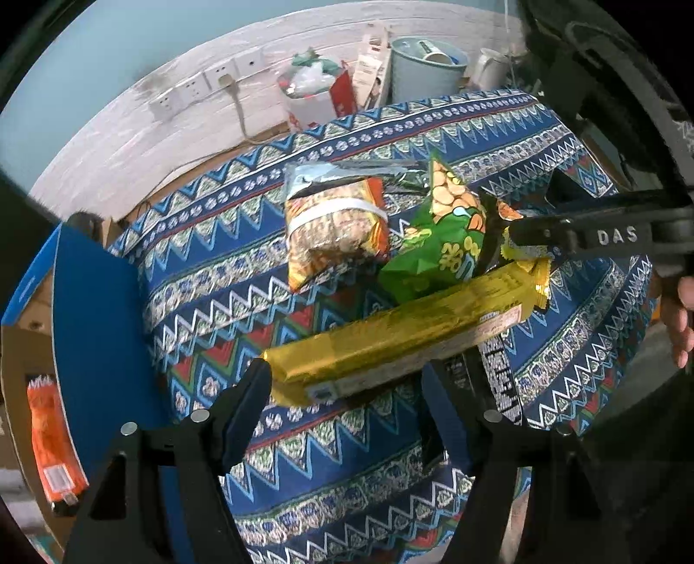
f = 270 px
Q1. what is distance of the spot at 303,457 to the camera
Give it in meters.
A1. 0.163 m

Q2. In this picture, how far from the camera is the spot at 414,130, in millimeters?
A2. 249 mm

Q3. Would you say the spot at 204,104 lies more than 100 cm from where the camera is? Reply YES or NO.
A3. NO

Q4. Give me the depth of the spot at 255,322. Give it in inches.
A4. 7.8 in

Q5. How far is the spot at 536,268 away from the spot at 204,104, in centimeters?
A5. 82.2 cm

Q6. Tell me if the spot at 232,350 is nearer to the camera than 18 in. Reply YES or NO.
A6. YES

